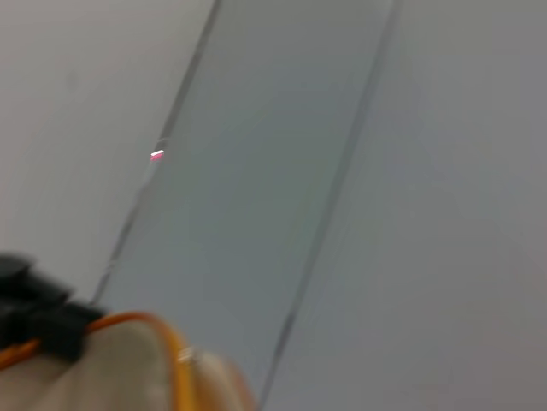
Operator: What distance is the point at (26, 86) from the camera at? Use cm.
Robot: The point at (26, 86) sits about 74.0 centimeters away.
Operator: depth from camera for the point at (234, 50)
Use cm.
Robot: Its depth is about 81.1 centimeters.
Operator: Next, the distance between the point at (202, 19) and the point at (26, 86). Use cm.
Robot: Looks like 32.5 centimeters.
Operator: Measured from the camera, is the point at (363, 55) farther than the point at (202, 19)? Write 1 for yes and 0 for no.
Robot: 0
